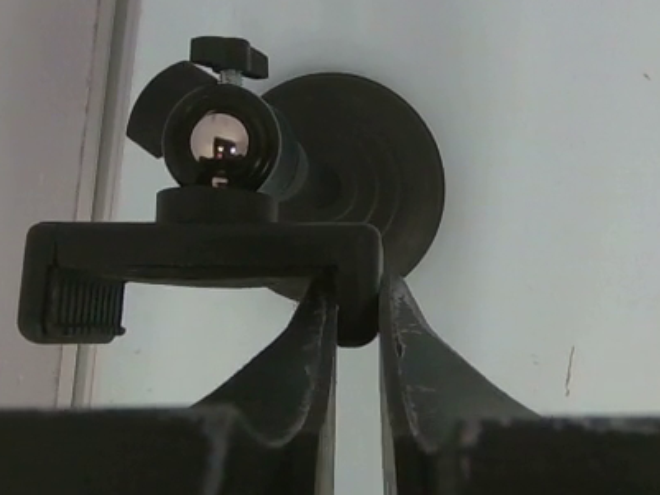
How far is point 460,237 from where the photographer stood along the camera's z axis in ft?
1.014

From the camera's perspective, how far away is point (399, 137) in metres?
0.297

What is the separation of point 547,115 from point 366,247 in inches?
7.52

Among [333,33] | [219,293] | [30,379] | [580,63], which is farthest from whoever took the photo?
[30,379]

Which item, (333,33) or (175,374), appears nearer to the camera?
(333,33)

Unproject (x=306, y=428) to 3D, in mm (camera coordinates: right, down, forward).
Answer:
(-3, 22, 79)

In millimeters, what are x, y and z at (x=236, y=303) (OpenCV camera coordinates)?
(-47, 28, 334)

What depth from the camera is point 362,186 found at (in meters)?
0.297

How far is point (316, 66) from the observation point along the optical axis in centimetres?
31.6

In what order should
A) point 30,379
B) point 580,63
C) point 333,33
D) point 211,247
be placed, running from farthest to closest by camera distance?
1. point 30,379
2. point 333,33
3. point 580,63
4. point 211,247

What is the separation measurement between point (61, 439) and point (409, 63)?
294 millimetres

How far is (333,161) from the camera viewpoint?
29.6 centimetres

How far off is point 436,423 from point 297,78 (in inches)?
9.92

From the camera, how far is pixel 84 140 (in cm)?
36.5

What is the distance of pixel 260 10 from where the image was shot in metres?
0.319

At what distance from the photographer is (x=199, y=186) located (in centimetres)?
15.9

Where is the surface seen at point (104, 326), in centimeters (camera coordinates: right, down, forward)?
(-5.3, 1.9, 15.6)

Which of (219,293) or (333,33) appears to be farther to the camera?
(219,293)

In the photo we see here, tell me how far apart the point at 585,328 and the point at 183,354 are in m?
0.203

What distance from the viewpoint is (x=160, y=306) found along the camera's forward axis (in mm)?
342

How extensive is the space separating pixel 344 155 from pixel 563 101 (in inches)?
4.19

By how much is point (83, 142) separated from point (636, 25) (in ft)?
0.966
